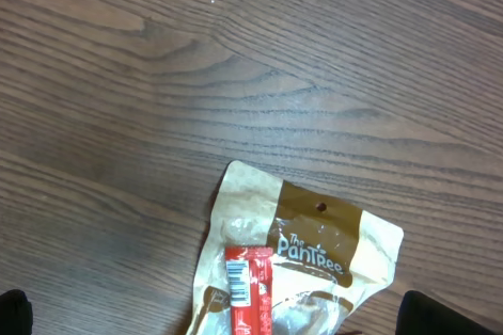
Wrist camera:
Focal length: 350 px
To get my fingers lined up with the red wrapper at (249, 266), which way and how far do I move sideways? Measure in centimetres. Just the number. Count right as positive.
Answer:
+2.9
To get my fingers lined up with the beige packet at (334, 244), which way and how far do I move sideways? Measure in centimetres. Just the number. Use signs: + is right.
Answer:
+9.4
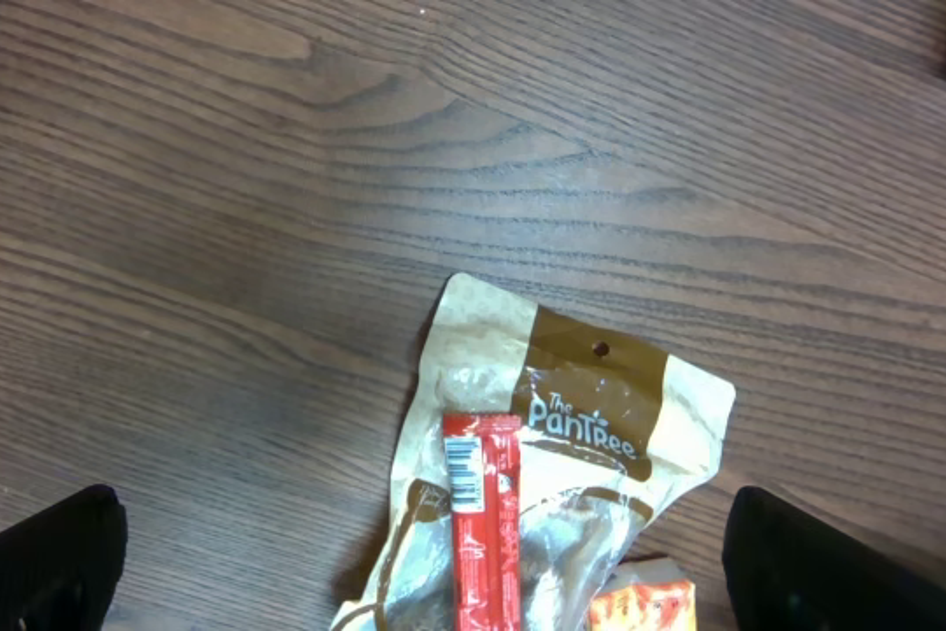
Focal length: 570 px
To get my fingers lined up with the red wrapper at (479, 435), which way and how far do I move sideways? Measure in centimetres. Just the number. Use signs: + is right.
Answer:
+2.7
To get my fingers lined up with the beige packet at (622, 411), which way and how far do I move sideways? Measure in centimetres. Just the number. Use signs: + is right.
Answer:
+9.4
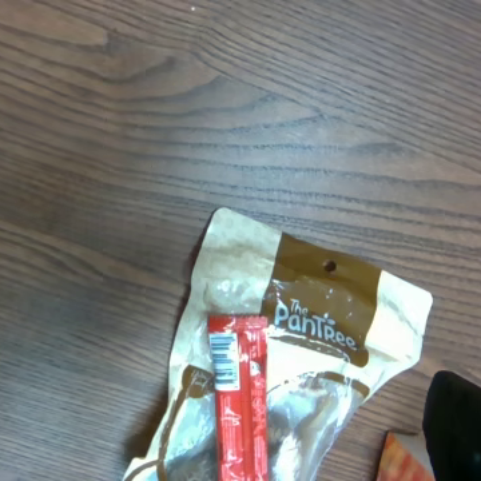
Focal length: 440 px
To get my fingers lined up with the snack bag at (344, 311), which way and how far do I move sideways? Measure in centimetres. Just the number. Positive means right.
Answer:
+9.2
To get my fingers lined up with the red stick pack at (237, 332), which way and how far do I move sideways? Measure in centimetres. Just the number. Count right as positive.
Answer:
+2.7
